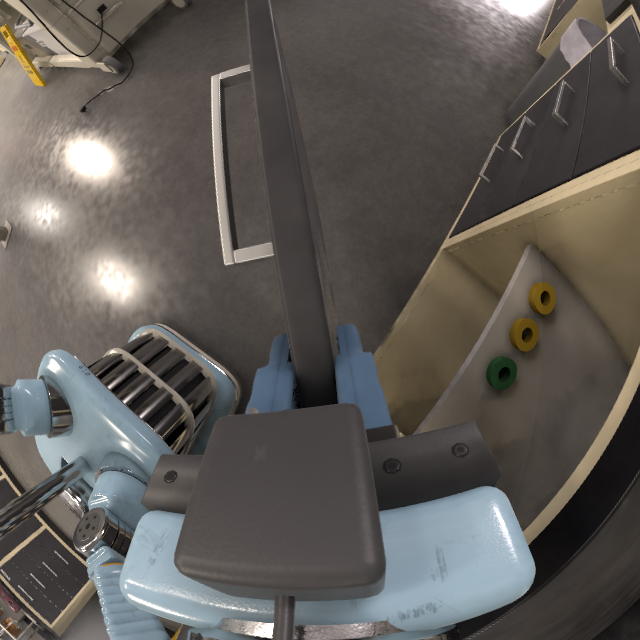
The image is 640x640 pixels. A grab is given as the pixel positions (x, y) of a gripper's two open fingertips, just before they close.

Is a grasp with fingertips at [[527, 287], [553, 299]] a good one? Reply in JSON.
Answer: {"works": true}

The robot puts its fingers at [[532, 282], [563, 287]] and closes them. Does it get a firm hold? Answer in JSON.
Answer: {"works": false, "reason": "slips"}

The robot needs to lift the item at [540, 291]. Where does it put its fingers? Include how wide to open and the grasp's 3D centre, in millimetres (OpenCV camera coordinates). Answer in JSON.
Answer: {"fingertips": [[539, 276], [539, 319]], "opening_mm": 81, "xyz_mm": [415, -41, 423]}

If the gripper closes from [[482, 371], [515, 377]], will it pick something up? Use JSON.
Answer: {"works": true}

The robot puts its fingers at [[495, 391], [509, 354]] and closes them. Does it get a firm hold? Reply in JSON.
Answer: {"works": true}

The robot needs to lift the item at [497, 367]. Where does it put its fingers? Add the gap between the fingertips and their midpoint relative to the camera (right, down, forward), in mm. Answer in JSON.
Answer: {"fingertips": [[490, 391], [509, 352]], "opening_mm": 80, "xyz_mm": [328, 95, 440]}

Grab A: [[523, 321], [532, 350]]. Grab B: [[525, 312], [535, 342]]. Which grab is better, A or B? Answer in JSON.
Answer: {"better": "B", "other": "finger_hits_object"}

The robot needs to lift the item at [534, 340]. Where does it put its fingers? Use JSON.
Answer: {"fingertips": [[517, 354], [526, 312]]}

